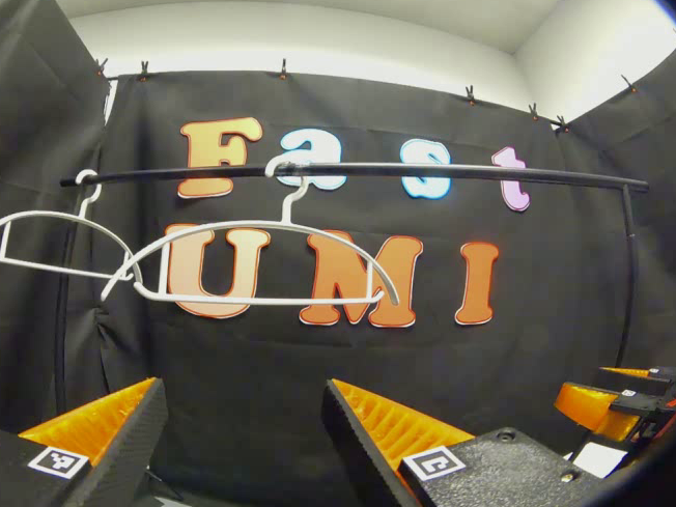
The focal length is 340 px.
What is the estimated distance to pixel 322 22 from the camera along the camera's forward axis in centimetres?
175.0

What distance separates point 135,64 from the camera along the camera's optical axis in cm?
97.3

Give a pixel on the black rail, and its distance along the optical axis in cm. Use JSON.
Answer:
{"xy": [354, 169], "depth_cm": 37.0}

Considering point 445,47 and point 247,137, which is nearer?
point 247,137

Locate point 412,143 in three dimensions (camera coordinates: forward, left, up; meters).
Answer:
(1.003, -0.256, 0.388)

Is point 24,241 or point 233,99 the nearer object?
point 24,241

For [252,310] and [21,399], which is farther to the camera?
[252,310]

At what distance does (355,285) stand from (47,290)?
0.847m

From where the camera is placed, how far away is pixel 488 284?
39.46 inches

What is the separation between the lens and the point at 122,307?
85.2cm

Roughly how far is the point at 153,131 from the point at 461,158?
1065 millimetres

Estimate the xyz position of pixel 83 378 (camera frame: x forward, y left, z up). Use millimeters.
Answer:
(728, 737, -472)

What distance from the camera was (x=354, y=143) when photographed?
3.262 feet

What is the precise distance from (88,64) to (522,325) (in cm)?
175.7

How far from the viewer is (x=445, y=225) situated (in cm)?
99.0

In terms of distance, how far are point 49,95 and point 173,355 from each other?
3.102 feet

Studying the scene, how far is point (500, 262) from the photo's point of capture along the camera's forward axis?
1.018 meters

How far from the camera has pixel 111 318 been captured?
0.840 m
